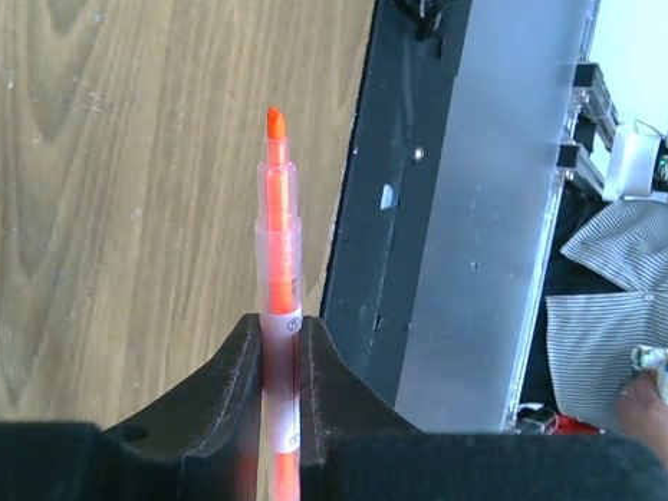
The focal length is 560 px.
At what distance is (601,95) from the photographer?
0.83 metres

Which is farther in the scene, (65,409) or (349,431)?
(65,409)

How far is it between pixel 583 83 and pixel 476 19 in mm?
396

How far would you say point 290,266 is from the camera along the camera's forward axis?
4.80 inches

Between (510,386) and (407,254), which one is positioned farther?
(510,386)

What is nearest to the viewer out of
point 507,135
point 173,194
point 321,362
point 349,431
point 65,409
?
point 349,431

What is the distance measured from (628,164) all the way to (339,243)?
0.82 meters

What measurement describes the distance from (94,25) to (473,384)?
0.56 meters

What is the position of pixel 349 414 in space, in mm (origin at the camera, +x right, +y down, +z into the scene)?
(2, 24, 83)

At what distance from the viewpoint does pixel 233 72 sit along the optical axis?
249 mm

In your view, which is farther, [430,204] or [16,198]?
[430,204]

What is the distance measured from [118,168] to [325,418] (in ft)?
0.52

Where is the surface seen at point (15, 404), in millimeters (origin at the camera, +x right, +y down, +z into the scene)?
(-110, 53, 188)

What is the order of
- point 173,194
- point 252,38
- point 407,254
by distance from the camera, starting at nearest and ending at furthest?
point 173,194 → point 252,38 → point 407,254

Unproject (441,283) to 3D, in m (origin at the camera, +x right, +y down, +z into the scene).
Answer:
(0.095, 0.029, 0.502)

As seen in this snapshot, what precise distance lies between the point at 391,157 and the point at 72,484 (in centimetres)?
36.3

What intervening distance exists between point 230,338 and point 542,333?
3.157 ft

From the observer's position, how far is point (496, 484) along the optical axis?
32 millimetres

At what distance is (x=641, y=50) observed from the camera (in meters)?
1.81

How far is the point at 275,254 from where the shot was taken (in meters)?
0.12

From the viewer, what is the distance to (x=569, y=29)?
2.375ft

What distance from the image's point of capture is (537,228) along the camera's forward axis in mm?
762

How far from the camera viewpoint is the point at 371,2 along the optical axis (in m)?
0.33
